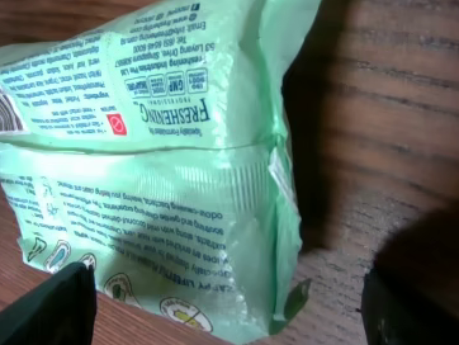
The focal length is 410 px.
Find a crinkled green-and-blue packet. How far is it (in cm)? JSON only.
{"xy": [129, 113], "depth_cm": 9.0}
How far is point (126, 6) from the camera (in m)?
0.109
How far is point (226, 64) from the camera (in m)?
0.070
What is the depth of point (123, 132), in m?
0.095
